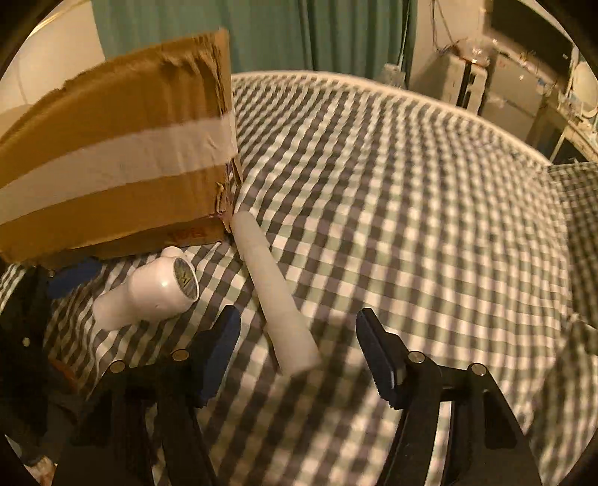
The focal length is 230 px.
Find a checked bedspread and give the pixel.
(392, 186)
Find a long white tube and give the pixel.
(274, 295)
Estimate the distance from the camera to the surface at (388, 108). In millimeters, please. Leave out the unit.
249
